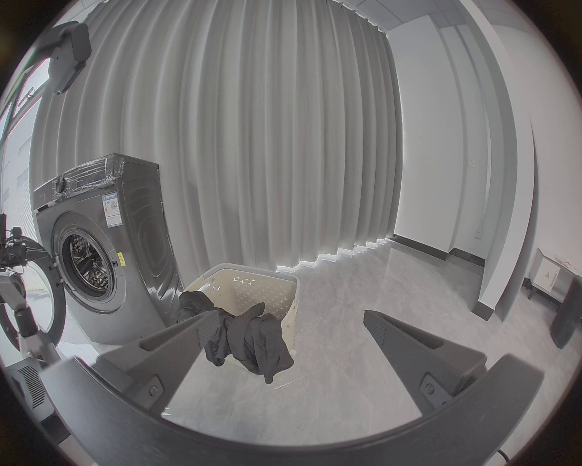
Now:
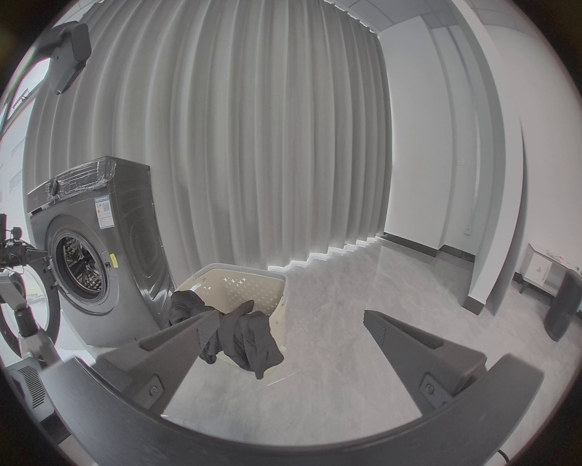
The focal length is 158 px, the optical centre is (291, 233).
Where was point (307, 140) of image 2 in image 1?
[318, 140]
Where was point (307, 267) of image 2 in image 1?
[316, 268]
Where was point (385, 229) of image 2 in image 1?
[394, 231]
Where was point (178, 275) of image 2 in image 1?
[186, 274]
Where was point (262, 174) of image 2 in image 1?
[272, 174]
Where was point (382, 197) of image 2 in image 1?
[392, 198]
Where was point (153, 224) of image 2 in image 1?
[162, 222]
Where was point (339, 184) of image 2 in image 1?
[349, 184]
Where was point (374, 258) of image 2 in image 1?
[383, 260]
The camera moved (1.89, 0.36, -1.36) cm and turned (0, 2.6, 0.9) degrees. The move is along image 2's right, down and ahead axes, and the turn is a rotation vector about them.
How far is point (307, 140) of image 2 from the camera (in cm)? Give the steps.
Match in image 1: (318, 140)
Lens distortion: too large to triangulate
Depth ≈ 103.4 cm
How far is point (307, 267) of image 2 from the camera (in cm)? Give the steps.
Match in image 1: (316, 268)
Lens distortion: small
Without the rotation = (316, 268) rotated by (0, -2.6, -0.9) degrees = (309, 267)
Disparity in x = 309 - 307 = 2 px, too small to triangulate
Depth ≈ 130.3 cm
